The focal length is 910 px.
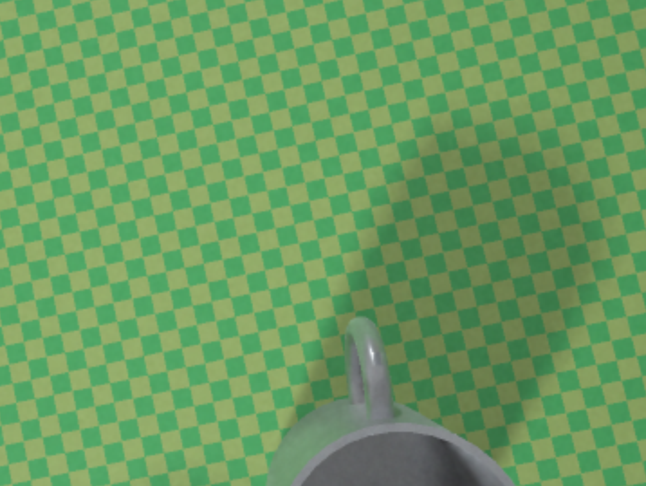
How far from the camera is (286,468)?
13.94 inches

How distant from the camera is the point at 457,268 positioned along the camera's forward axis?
0.430 meters

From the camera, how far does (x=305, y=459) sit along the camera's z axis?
0.328 metres

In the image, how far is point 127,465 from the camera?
1.345 ft

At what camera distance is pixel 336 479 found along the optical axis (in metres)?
0.414

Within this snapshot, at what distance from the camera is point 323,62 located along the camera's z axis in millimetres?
432

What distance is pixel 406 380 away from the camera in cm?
42.4
